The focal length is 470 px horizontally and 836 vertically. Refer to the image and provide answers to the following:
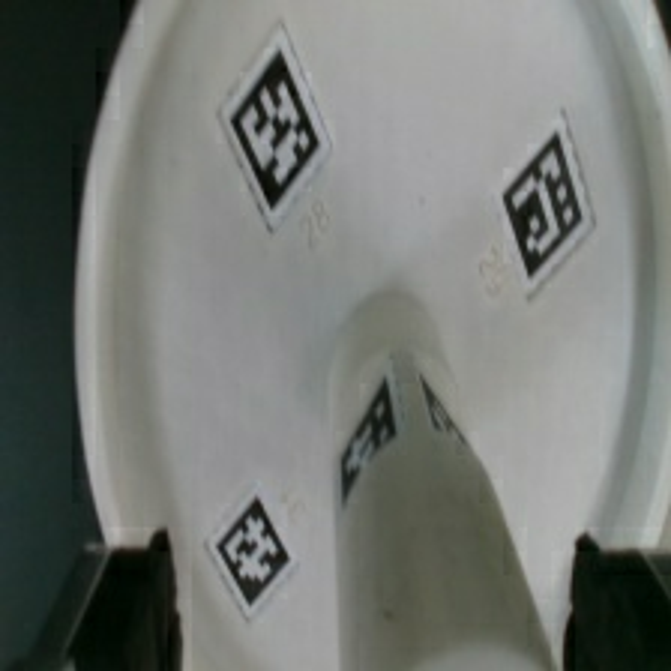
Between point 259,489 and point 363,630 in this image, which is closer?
point 363,630

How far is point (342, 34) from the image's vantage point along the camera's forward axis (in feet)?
0.478

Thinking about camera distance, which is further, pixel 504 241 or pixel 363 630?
pixel 504 241

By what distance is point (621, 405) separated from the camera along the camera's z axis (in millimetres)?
176

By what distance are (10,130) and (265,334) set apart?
8.7 cm

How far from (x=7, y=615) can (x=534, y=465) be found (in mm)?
207

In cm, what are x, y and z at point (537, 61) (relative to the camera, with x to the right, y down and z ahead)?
(6.2, -4.8, 15.0)

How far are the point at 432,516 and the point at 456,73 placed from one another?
85mm

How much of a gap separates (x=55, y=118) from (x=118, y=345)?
0.044m

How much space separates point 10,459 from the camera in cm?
17.1

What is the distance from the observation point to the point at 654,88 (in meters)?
0.145

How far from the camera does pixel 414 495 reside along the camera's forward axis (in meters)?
0.106

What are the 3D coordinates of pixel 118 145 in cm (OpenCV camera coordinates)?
(-6.6, -3.1, 14.1)

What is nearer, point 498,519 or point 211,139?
point 498,519

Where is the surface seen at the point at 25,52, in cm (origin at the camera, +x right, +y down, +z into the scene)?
(-9.6, -4.7, 14.4)

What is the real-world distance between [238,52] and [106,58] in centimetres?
4.0

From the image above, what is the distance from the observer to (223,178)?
153 mm

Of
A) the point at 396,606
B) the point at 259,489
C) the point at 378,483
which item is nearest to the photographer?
the point at 396,606

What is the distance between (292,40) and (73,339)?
0.095m

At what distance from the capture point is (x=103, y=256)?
147 mm

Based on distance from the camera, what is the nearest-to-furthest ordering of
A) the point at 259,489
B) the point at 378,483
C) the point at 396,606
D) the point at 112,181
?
1. the point at 396,606
2. the point at 378,483
3. the point at 112,181
4. the point at 259,489

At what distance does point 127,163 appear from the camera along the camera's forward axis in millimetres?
143

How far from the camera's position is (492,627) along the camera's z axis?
8.7 centimetres
